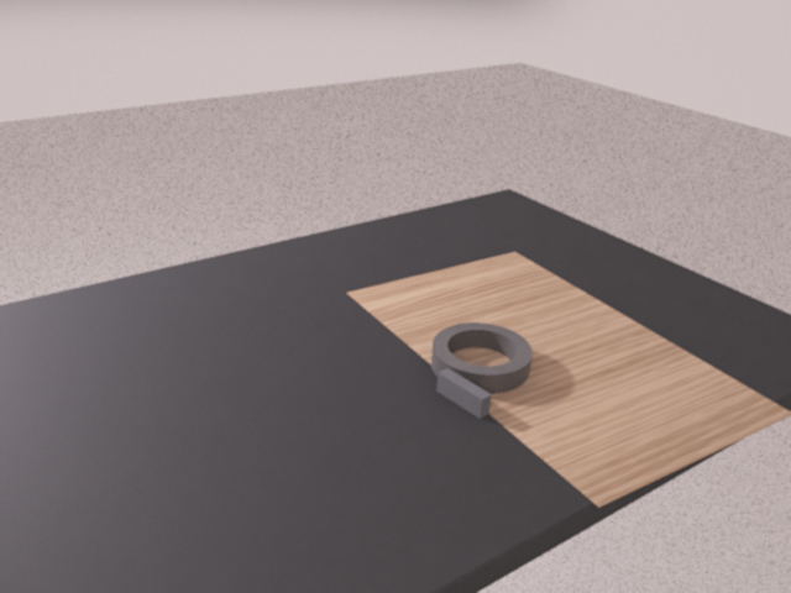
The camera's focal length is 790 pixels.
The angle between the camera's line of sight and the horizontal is 28°.
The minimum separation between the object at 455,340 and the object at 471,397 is 0.4 centimeters.
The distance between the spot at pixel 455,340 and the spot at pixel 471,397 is 11.4 centimeters.
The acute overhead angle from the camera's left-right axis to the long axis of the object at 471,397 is 48°.
